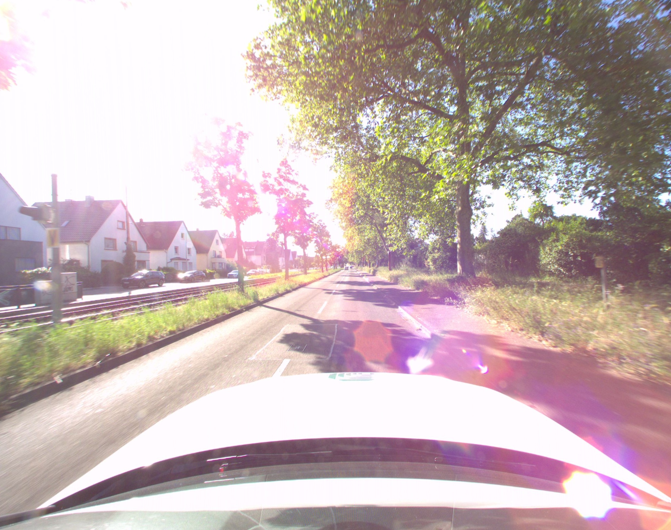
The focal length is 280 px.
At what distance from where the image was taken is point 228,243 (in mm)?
78644

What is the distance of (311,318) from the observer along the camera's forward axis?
831 centimetres

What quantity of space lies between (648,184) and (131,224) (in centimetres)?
5046

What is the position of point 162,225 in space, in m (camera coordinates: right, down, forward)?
(-30.86, -7.00, 52.20)

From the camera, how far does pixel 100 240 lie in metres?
35.9

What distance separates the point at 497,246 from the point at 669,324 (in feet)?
55.8

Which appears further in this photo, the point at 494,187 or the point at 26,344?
the point at 494,187

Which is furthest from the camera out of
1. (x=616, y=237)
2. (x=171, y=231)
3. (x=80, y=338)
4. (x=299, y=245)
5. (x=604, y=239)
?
(x=171, y=231)

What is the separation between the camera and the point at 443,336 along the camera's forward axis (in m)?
5.54

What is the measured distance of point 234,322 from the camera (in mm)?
8114

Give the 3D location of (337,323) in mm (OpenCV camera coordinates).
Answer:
(68, 1514, 7410)

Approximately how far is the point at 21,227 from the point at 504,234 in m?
41.4

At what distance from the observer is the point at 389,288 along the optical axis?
56.0 ft

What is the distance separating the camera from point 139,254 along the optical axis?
133 feet

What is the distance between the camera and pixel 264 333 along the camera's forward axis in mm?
6668

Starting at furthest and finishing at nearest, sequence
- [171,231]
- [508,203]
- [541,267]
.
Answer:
[171,231], [508,203], [541,267]

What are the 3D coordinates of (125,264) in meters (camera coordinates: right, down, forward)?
(-28.07, -0.07, 39.31)

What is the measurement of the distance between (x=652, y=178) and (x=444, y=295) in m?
7.88

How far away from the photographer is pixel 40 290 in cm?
2309

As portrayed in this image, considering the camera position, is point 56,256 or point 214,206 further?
point 56,256

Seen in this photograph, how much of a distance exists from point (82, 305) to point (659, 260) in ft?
76.3

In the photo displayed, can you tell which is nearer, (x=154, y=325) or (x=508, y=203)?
(x=154, y=325)

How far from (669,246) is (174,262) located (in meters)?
56.0
